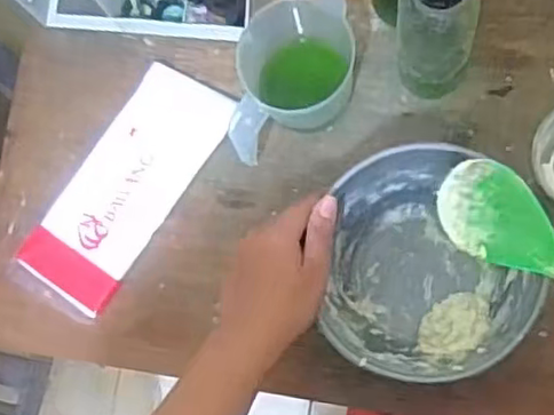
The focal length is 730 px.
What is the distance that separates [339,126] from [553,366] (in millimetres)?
310

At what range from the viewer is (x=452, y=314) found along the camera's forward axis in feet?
2.137

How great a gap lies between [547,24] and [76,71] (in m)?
0.475

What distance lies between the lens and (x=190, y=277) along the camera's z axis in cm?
74.2

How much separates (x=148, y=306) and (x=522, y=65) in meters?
0.438

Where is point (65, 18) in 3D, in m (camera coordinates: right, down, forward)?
(-0.219, -0.194, 0.804)

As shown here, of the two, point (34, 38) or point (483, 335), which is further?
point (34, 38)

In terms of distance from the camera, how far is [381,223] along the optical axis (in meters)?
0.701

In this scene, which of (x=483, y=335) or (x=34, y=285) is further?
(x=34, y=285)

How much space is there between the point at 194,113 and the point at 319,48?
141 millimetres

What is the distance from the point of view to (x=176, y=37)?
31.07 inches

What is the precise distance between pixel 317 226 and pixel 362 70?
220 millimetres

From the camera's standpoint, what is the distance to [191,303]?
74.3cm

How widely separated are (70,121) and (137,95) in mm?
80

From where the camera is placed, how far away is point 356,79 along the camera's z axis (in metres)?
0.749

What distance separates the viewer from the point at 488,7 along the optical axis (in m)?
0.740

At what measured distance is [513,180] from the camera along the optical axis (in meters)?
0.520

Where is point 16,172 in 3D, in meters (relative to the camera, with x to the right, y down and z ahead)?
(-0.267, -0.034, 0.778)

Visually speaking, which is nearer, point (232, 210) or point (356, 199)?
point (356, 199)

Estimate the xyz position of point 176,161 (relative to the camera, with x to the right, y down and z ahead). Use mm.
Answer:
(-98, -43, 743)

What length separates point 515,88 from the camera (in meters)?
0.712
